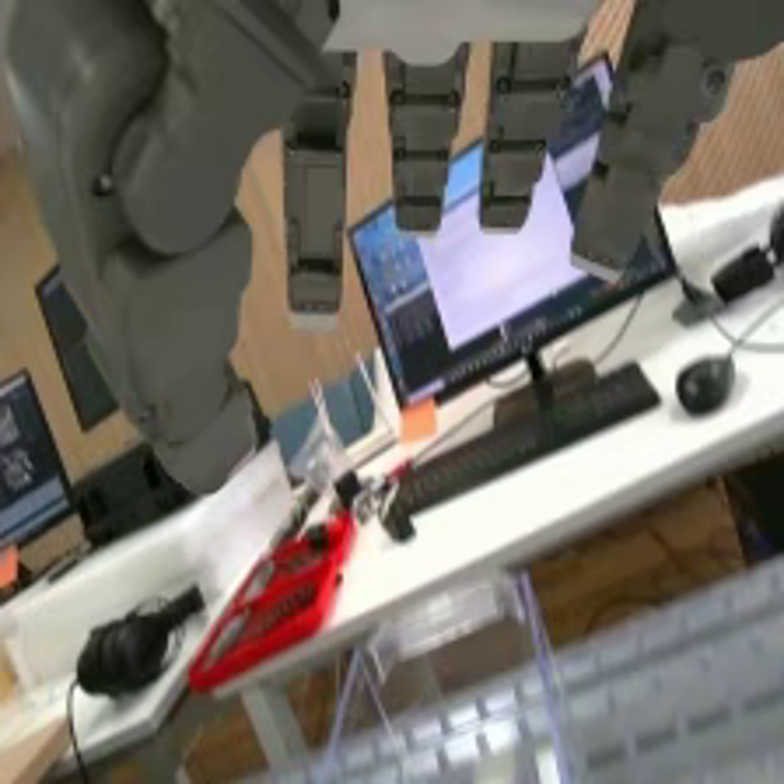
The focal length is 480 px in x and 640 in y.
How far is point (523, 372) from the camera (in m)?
1.14
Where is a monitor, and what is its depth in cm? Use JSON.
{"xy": [33, 484], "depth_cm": 127.4}
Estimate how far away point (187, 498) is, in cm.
102.7
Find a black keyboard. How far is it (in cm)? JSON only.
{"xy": [614, 397], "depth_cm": 72.7}
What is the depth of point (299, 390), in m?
2.94
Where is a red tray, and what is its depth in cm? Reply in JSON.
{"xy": [267, 617], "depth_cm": 70.2}
